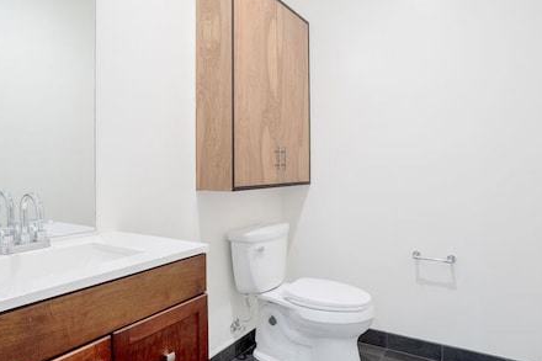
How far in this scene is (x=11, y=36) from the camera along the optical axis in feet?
4.09

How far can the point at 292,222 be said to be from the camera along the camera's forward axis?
2706mm

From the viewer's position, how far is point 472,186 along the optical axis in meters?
2.16

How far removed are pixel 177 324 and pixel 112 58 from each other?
107 centimetres

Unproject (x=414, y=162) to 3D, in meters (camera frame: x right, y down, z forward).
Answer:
(0.85, -0.11, 2.29)

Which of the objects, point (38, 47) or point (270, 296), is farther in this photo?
point (270, 296)

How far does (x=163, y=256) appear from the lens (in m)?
1.14

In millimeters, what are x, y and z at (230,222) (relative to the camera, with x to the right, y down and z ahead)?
(-240, 244, 2219)

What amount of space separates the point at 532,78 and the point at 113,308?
221 centimetres

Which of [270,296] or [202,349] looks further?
[270,296]

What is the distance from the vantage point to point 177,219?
185cm

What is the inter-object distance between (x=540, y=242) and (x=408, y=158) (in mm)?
764

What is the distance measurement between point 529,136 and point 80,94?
2.17 metres

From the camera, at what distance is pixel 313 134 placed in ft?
8.53

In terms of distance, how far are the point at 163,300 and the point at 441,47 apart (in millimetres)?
2013

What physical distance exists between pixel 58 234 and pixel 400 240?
6.11ft

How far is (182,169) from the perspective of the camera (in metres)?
1.87

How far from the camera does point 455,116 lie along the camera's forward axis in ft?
7.14

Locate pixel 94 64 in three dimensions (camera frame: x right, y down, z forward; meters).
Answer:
(-0.71, -0.46, 1.45)

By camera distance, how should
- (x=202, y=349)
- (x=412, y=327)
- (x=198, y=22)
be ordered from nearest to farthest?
(x=202, y=349)
(x=198, y=22)
(x=412, y=327)

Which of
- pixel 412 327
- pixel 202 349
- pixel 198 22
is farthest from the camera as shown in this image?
pixel 412 327

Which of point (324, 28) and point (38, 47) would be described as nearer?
point (38, 47)

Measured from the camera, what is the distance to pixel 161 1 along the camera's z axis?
1.71 m
